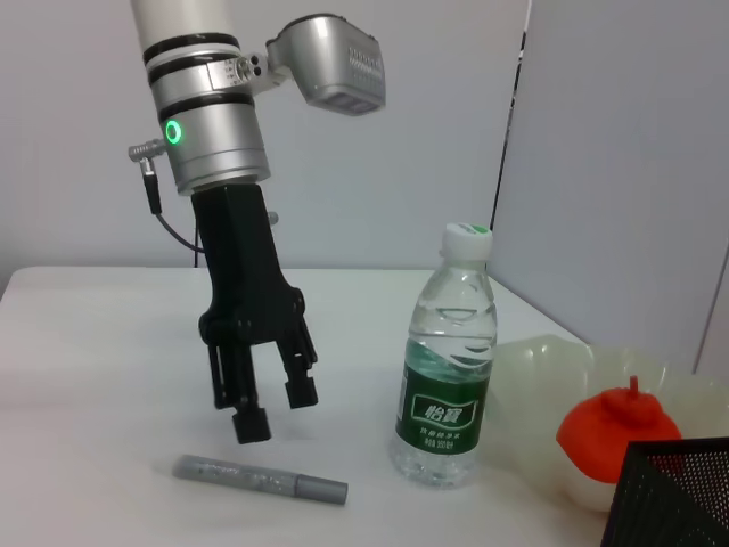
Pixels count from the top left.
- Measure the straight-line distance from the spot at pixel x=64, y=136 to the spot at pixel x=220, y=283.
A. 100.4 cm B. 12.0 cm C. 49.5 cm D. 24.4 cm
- C.
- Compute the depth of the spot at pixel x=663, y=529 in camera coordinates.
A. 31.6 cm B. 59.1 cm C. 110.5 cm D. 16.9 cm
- A.
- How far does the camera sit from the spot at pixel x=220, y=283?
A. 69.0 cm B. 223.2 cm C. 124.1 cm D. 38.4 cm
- D.
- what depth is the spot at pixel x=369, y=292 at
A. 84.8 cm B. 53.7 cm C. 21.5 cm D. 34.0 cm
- A.
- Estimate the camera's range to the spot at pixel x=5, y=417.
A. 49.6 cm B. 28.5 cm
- A.
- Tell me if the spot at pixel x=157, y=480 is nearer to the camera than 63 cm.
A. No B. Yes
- B.
